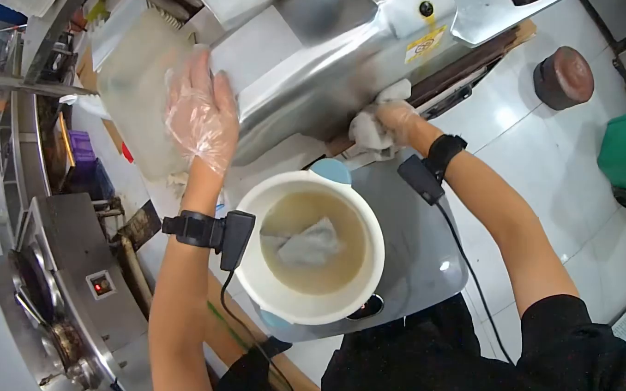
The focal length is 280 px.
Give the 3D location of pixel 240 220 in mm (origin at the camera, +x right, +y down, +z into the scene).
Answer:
(-85, 29, 322)

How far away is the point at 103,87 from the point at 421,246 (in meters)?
0.930

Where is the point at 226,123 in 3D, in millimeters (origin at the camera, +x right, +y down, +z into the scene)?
(-97, -81, 301)

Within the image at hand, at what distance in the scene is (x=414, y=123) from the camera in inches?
14.98

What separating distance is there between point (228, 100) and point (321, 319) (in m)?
0.361

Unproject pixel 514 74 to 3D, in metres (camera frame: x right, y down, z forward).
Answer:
(0.980, -0.577, 1.025)

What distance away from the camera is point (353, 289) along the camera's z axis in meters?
0.439

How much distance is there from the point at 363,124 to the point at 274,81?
0.192 meters

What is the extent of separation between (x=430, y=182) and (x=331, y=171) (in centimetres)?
14.7

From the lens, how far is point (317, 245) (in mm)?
482

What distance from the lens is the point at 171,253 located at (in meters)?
0.275

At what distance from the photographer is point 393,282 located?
49.7 centimetres

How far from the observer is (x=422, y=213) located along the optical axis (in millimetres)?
469

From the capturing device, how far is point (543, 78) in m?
0.956

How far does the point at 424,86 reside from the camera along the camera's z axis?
21.29 inches

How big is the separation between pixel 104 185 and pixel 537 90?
2.790m

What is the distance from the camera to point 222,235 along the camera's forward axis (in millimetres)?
313
